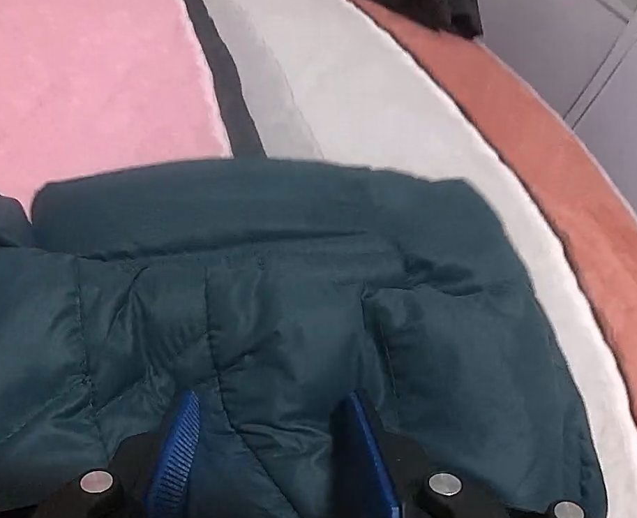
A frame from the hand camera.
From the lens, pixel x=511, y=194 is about 0.450 m away.
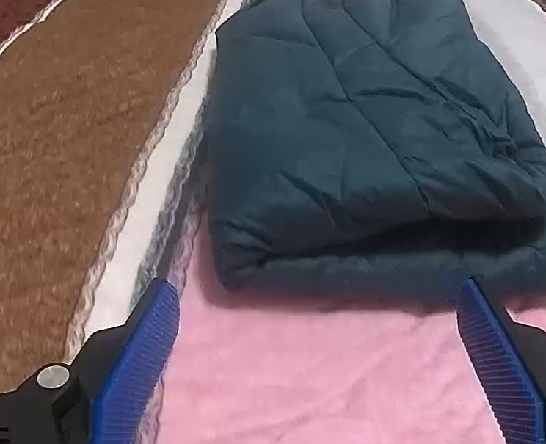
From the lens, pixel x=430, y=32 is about 0.329 m away.
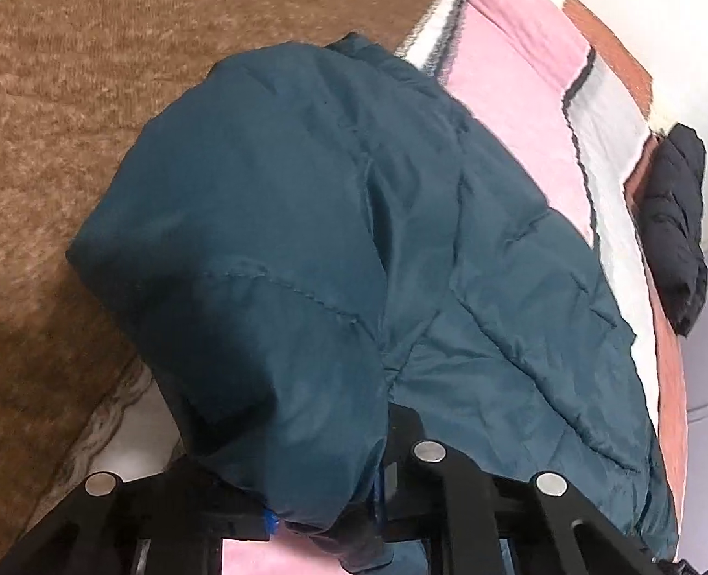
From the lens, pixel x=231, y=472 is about 0.064 m away.
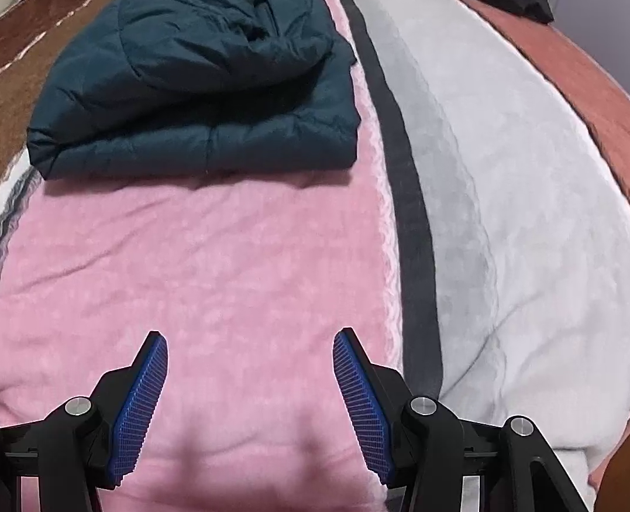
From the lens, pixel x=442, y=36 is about 0.487 m away.
